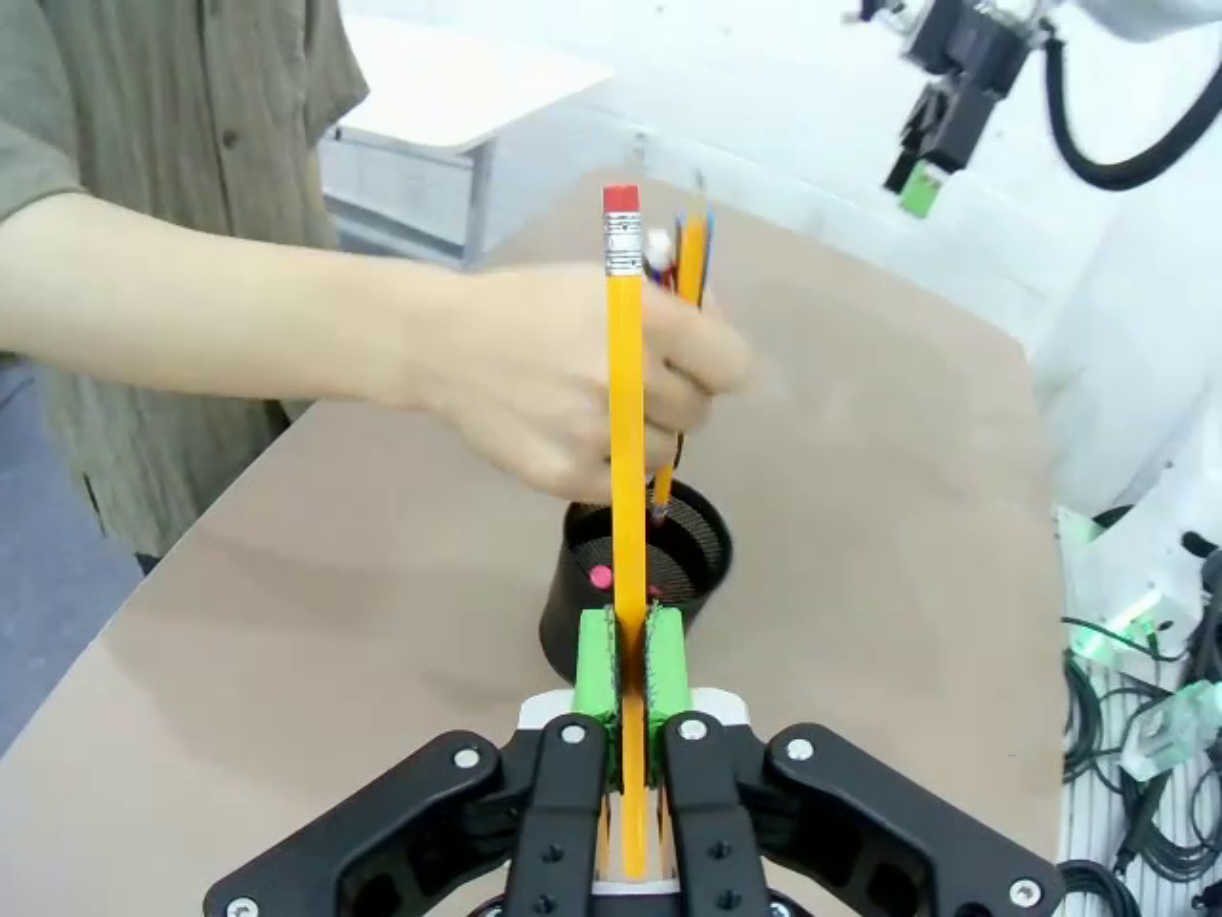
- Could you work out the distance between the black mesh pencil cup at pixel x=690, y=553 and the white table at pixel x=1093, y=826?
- About 550 mm
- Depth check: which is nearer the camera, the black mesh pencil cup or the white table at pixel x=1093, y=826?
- The black mesh pencil cup
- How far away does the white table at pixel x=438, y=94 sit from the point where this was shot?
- About 948 mm
